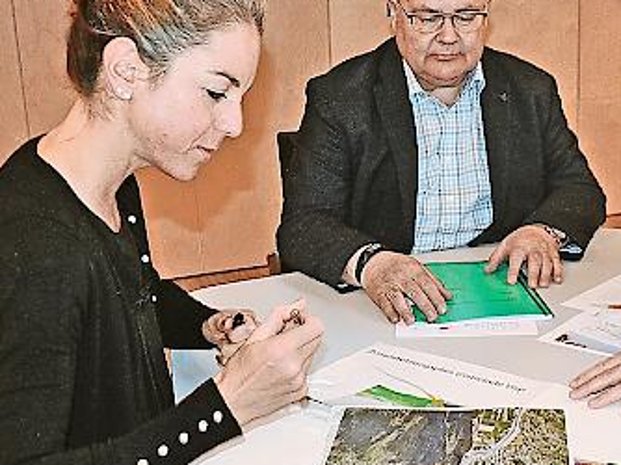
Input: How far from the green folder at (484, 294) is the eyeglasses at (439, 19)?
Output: 0.54 m.
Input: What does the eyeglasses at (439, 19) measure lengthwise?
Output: 0.16 m.
